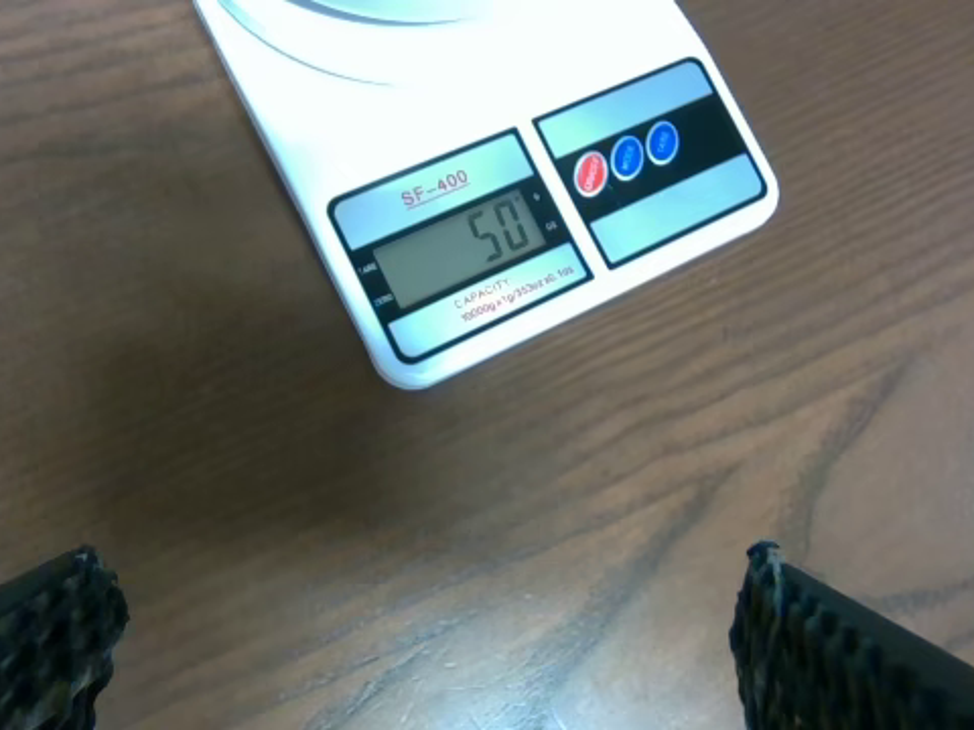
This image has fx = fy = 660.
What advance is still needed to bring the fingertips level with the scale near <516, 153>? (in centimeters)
Around 14.7 centimeters.
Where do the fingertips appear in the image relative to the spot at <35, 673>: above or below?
Above.
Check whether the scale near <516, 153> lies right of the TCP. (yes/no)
Yes.
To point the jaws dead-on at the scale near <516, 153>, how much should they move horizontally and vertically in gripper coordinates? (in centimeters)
Right 2.7 centimeters / up 4.1 centimeters.
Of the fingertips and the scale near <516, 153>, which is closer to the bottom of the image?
The fingertips.
